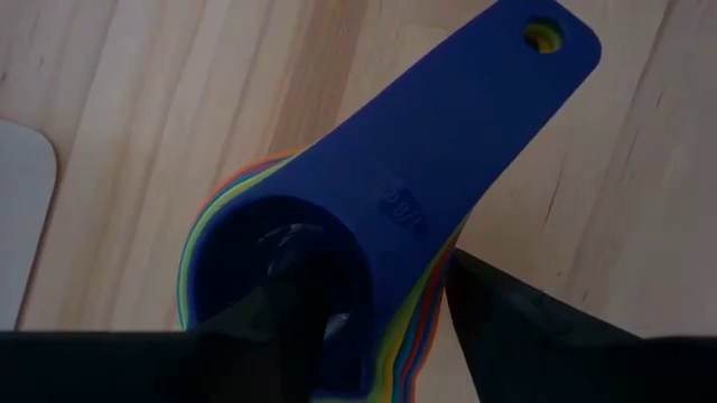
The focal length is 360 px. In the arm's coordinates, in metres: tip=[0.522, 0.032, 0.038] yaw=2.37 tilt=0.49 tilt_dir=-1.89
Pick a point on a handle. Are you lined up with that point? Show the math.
Handle: at (448, 212)
Going straight down, the gripper lands at: (394, 267)
Gap right in the picture ~ 0.016 m
Gap up in the picture ~ 0.015 m
Picture right, in the arm's axes = (cos(yaw), sin(yaw)) = (cos(2.37), sin(2.37)) = (-0.717, 0.697)
Picture up, in the arm's axes = (-sin(yaw), cos(yaw)) = (-0.697, -0.717)
Move = gap right * picture right + gap up * picture up = 0.016 * (-0.717, 0.697) + 0.015 * (-0.697, -0.717) = (-0.022, 0.000) m
New position = tip + move = (0.522, 0.032) + (-0.022, 0.000) = (0.500, 0.032) m
Length of the move = sqrt((-0.022)**2 + 0.000**2) = 0.022 m
Lined up (within 0.02 m)? 0.022 >= 0.02, so no
